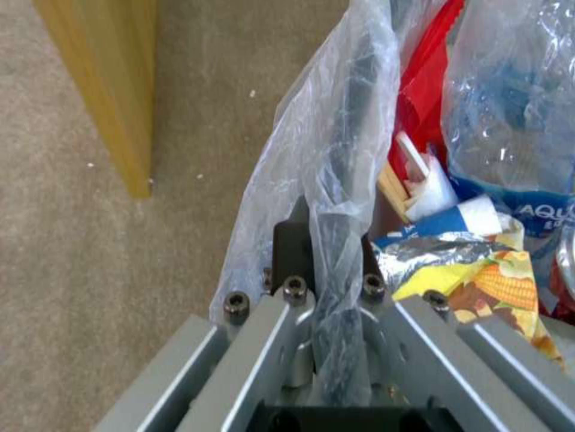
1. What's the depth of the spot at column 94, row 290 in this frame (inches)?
15 in.
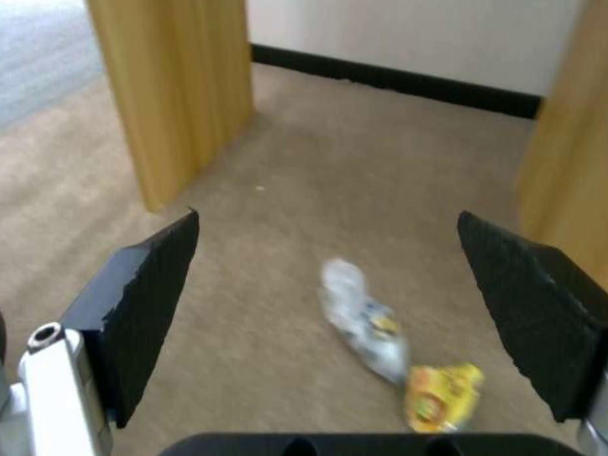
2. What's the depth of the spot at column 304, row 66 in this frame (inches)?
43 in.
